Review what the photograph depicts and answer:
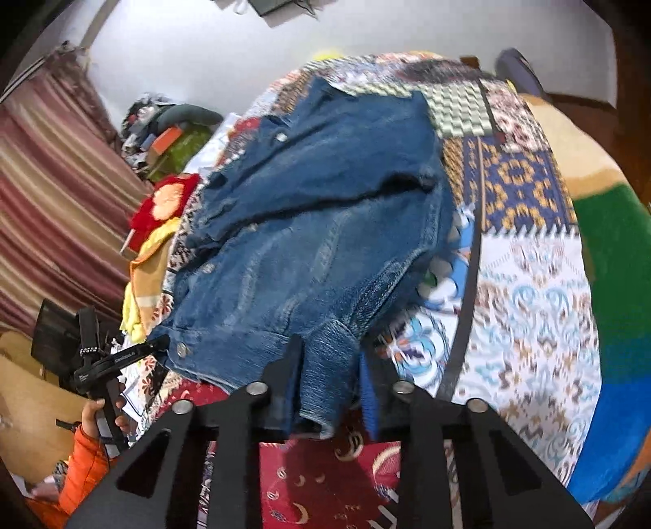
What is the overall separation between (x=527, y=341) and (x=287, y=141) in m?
0.402

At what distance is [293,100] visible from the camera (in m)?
0.585

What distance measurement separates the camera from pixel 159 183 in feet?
2.269

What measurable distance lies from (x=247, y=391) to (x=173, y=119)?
1875 mm

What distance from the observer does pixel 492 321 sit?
0.133 meters

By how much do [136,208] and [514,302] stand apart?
82.92 inches

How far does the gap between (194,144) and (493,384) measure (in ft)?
6.425

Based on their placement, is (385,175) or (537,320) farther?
(385,175)

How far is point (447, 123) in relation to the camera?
282 mm

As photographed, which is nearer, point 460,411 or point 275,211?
point 460,411

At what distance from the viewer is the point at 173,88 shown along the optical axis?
1199mm

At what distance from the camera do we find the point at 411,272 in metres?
0.151

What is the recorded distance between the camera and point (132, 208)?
141.2cm

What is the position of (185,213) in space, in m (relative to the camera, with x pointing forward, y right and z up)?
(0.497, -0.328, 0.139)

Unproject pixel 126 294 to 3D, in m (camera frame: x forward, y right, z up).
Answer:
(0.459, -0.488, -0.051)

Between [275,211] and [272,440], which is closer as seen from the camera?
[272,440]

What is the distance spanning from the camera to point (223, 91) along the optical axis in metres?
1.289
